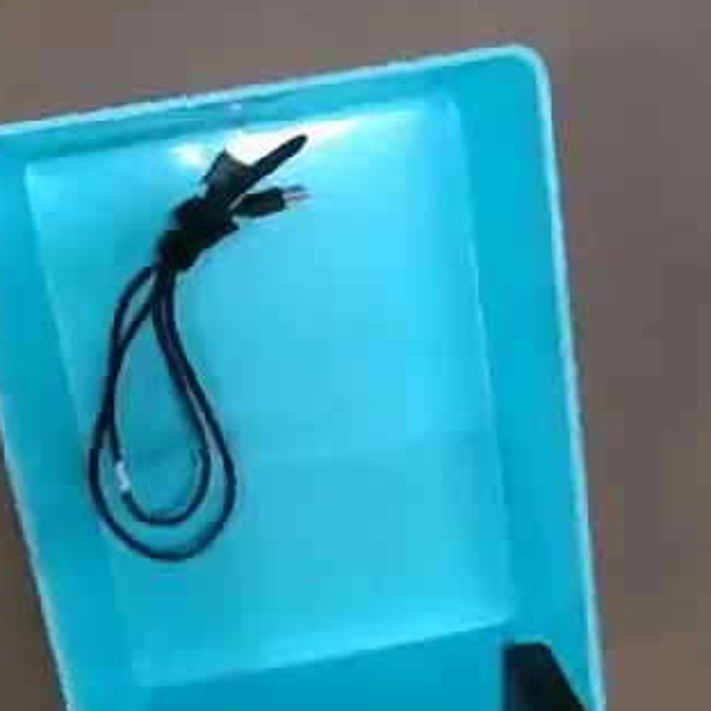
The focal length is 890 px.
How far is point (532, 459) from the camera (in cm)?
44.2
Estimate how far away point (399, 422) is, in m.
0.48
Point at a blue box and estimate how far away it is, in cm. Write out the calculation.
Pixel: (538, 365)
Opposite edges: (13, 489), (578, 401)
Apparent size = √((578 - 13)² + (489 - 401)²) = 572 px
True size ≈ 24.9 cm
Depth = focal length × true size / apparent size = 890 × 24.9 / 572 = 38.7 cm
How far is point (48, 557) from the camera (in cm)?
39.0
